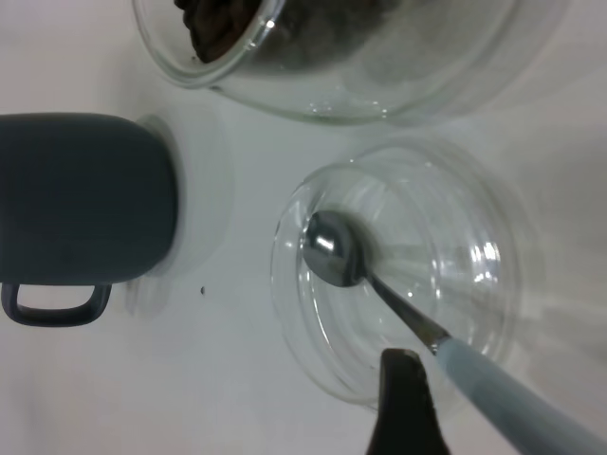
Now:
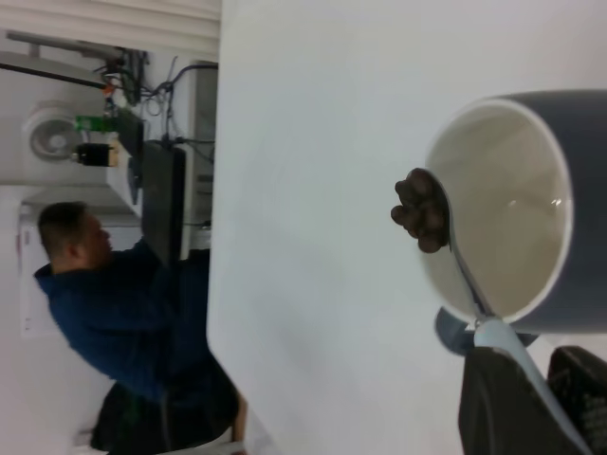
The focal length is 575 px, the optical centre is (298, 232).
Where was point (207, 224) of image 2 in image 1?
out of view
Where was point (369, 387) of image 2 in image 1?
[61, 408]
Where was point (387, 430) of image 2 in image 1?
[71, 441]
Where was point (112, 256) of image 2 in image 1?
out of view
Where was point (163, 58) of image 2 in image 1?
out of view
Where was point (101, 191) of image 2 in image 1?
out of view
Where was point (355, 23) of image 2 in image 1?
[29, 103]
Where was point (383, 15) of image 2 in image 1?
[40, 94]
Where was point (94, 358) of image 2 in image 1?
out of view
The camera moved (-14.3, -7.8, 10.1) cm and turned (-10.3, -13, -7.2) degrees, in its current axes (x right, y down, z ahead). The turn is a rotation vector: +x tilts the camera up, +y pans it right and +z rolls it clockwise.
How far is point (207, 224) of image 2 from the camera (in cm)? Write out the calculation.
Match in image 1: out of view, so can't triangulate
Depth ≈ 125.0 cm
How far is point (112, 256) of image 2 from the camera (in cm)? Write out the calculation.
Match in image 1: out of view, so can't triangulate
Depth ≈ 207.0 cm
